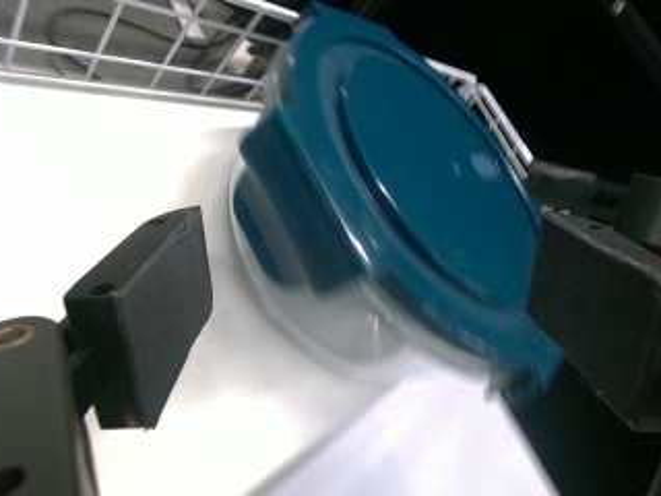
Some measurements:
- point column 149, row 104 distance from point column 5, row 329 (centimetres): 42.9
- point column 67, row 385 distance from point column 96, row 280 (centimetres): 2.0
- point column 333, row 406 distance from point column 633, row 249 (centimetres): 37.5
- point column 149, row 104 camera range (centimetres): 45.0
